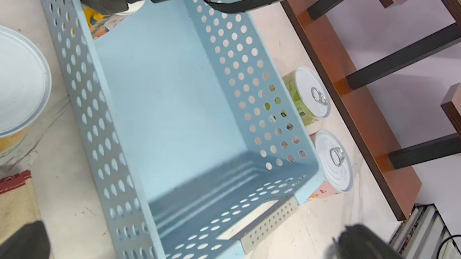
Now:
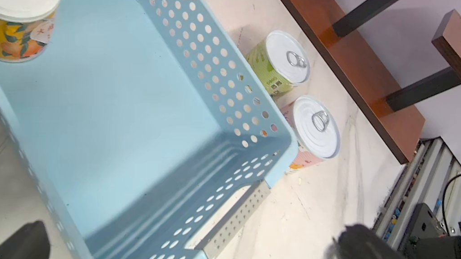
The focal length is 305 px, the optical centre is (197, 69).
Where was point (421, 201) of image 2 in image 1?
out of view
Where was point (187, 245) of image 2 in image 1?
[220, 237]
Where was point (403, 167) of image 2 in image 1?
[399, 224]
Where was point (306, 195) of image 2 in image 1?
[313, 227]
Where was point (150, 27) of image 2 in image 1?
[194, 39]
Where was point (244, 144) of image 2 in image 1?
[268, 166]
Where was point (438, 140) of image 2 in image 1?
[431, 207]
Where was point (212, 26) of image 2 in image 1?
[259, 49]
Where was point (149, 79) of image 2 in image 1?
[188, 84]
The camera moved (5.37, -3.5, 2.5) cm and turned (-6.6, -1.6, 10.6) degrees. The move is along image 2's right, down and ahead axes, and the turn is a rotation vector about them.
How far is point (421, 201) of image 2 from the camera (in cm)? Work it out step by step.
Same point in image 1: out of view, so can't triangulate
Estimated depth: about 50.3 cm
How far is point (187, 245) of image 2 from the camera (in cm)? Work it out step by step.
Same point in image 1: (220, 237)
Lens distortion: small, but non-square pixels can throw off triangulation
Estimated depth: about 23.1 cm
